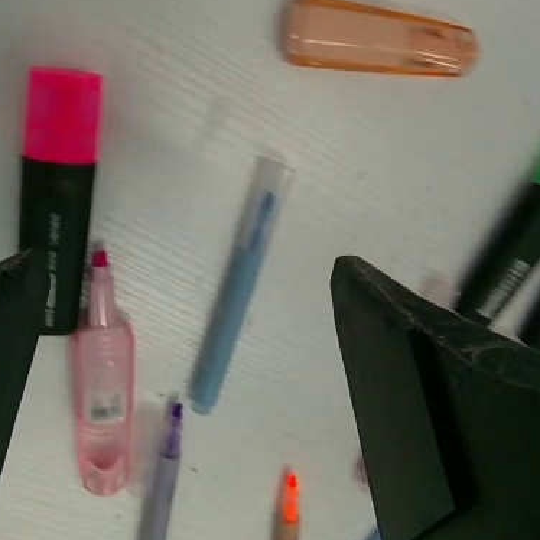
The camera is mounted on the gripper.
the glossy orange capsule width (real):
3 centimeters
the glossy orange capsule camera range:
23 centimeters
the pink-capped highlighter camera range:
21 centimeters
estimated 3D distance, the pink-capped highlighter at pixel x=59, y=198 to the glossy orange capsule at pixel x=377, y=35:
14 centimeters
